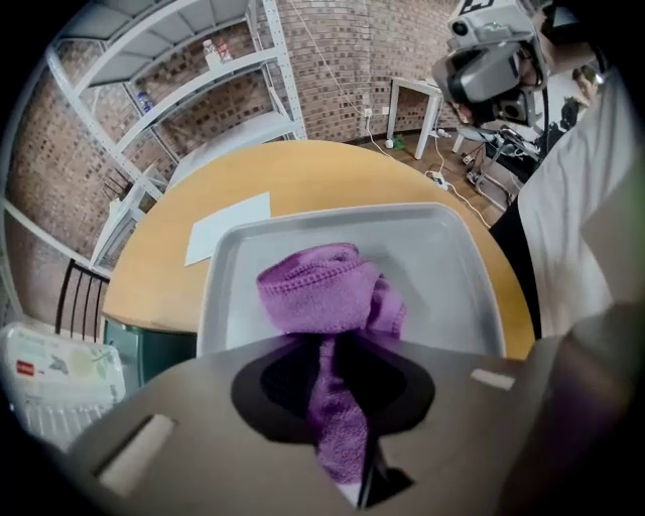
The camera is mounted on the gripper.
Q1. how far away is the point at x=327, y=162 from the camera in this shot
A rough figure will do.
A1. 23 cm from the camera.

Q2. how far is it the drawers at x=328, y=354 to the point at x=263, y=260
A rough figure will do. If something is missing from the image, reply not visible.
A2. not visible

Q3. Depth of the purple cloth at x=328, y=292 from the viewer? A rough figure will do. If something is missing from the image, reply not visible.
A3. About 9 cm from the camera.

